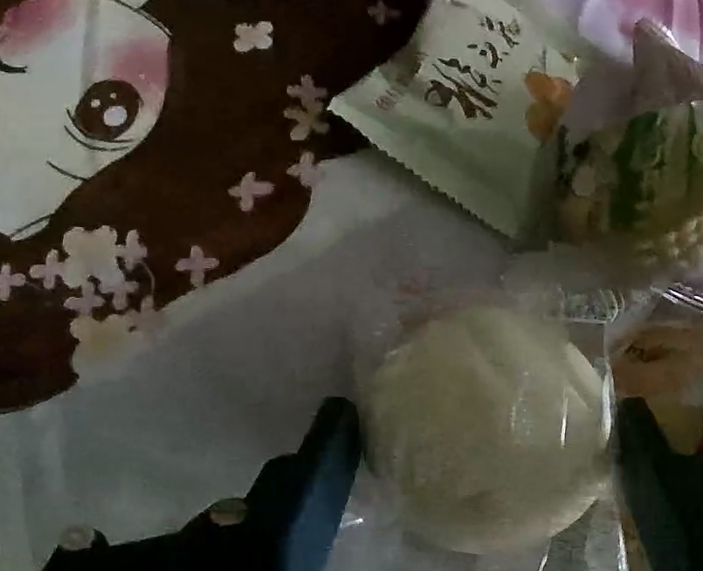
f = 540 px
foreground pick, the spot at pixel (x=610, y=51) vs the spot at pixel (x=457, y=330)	spot at pixel (x=457, y=330)
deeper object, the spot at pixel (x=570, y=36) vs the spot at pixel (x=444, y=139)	spot at pixel (x=570, y=36)
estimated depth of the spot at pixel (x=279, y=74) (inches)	5.8
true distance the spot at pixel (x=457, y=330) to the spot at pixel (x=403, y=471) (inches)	1.2
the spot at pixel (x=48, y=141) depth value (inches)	5.1
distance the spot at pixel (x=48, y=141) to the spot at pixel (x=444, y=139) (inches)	4.4
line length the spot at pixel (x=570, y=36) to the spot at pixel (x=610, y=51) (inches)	0.9
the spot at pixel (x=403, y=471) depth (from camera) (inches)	4.1
